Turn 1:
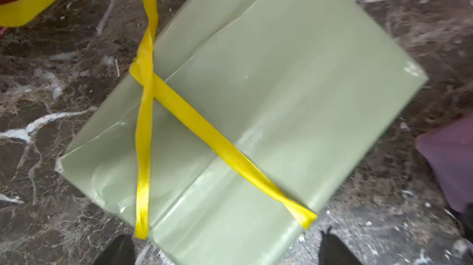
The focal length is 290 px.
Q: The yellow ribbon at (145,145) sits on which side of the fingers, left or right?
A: left
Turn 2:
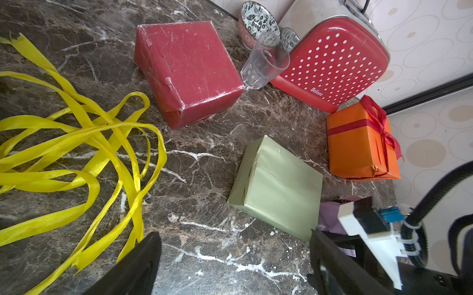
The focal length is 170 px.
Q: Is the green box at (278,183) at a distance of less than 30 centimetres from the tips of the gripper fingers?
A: yes
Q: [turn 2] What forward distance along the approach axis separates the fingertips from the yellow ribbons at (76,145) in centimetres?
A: 13.4 centimetres
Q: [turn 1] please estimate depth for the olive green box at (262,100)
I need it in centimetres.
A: 15.7 centimetres
